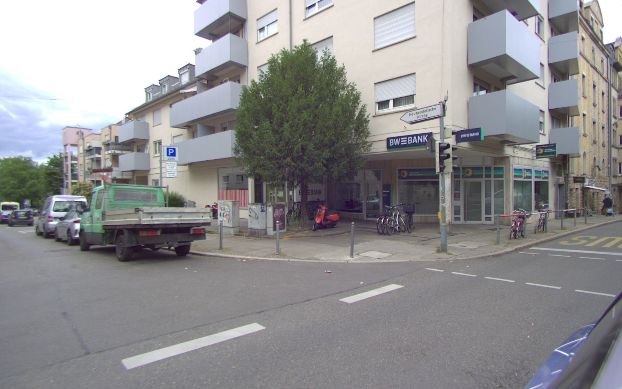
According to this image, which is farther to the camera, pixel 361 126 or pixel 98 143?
pixel 98 143

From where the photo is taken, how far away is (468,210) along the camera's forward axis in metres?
16.3

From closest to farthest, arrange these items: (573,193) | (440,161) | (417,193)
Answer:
(440,161) → (417,193) → (573,193)

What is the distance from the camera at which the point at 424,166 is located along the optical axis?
1703 centimetres

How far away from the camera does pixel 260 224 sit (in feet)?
41.1

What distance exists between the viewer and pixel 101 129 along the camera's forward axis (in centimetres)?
3914

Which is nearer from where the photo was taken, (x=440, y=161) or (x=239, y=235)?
(x=440, y=161)

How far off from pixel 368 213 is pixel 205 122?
46.7ft

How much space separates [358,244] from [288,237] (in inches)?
118

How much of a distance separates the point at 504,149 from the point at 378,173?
751cm

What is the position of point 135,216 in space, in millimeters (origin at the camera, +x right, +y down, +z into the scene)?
(-4228, 607, 7922)

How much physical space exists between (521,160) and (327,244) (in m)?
13.3

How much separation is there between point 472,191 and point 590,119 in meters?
21.2

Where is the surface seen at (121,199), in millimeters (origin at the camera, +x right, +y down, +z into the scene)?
(-5743, 254, 9974)

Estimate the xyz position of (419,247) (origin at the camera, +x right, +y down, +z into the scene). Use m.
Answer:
(3.39, 1.63, 9.68)

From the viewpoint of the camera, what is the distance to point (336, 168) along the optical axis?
12.3 meters

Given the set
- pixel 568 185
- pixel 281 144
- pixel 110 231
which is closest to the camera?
pixel 110 231

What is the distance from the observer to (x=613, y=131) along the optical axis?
33.9m

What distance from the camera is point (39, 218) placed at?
1815cm

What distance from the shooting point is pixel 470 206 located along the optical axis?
644 inches

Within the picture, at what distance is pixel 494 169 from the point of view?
1609 cm

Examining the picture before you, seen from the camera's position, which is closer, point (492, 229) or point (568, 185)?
point (492, 229)

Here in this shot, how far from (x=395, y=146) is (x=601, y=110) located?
30.4m
